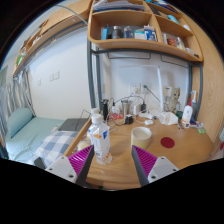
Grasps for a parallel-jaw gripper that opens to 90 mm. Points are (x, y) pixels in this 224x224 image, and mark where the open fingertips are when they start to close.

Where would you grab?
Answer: [[124, 120], [134, 118]]

